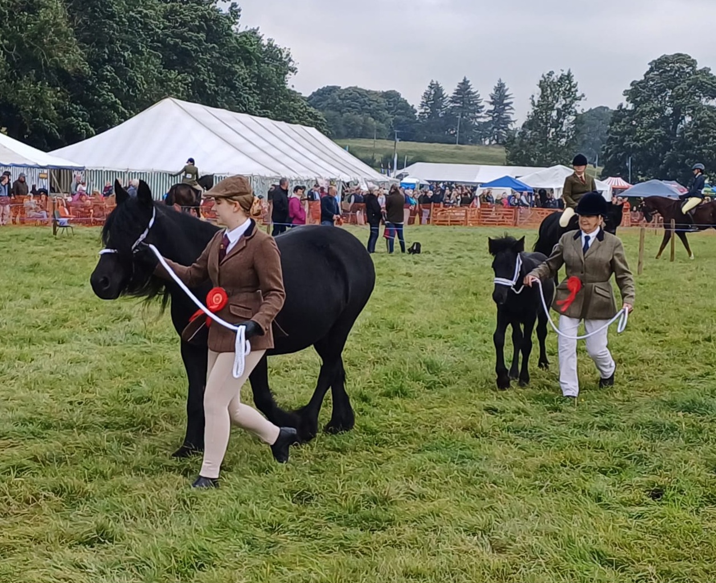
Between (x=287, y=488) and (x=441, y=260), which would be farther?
(x=441, y=260)

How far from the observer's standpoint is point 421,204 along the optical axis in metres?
35.9

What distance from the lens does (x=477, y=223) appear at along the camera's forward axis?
36.0 meters

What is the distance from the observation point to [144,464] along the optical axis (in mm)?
5430

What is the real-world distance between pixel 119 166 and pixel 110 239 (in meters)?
27.5

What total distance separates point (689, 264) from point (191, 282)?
53.4ft

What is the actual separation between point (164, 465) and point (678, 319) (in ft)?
26.3

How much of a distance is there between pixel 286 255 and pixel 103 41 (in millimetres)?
41989

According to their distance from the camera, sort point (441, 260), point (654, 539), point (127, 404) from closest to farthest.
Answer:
point (654, 539)
point (127, 404)
point (441, 260)

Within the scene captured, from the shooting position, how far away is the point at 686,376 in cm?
817

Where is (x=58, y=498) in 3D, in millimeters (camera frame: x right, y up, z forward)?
(-1742, -1203, 4844)

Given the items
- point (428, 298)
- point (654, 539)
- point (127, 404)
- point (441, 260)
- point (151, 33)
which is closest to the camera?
point (654, 539)

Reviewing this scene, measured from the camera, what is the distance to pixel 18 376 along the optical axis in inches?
302

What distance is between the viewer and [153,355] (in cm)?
867

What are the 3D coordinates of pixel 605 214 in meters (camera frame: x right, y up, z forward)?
(2.13, 0.66, 7.18)

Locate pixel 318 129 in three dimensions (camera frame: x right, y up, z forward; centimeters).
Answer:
(-343, 1397, 7169)

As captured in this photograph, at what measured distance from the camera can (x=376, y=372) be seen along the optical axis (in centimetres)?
805

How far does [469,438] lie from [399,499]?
1376 mm

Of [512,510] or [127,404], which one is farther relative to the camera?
[127,404]

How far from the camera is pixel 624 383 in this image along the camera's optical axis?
788cm

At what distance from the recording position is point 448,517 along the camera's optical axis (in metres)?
4.57

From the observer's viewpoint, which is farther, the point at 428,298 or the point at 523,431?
the point at 428,298

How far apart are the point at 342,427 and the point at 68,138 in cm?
3980
